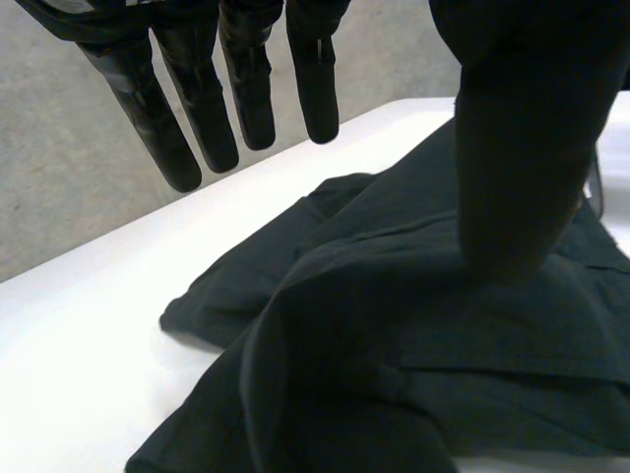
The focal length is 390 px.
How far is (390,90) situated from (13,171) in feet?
2.74

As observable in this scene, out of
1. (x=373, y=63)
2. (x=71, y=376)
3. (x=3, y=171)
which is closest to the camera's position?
(x=71, y=376)

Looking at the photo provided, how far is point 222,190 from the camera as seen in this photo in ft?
2.41

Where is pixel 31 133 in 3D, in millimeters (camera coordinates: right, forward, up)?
(-447, 603, 167)

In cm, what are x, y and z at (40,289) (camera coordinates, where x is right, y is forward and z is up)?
(-42.0, 58.4, -7.5)

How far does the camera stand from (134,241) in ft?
2.10

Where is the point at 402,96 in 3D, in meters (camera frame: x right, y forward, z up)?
(0.232, 1.037, 0.387)

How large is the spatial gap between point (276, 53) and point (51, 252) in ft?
1.88

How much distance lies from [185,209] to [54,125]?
24.0 cm

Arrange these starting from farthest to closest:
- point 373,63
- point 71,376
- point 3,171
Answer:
point 373,63, point 3,171, point 71,376

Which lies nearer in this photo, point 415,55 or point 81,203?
point 81,203

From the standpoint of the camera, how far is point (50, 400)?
372mm

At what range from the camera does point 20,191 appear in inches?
24.15

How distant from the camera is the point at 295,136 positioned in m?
0.88

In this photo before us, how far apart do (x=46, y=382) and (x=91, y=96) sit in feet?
1.52

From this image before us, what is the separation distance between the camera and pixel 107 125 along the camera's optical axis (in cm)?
66.0

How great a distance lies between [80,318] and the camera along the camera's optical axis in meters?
0.48

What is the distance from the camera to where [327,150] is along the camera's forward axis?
2.559ft

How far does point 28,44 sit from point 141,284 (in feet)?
1.34

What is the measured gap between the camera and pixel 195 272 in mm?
487

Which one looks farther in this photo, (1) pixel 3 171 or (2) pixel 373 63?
(2) pixel 373 63

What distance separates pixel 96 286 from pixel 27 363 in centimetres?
12.8

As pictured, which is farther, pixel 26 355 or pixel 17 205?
pixel 17 205
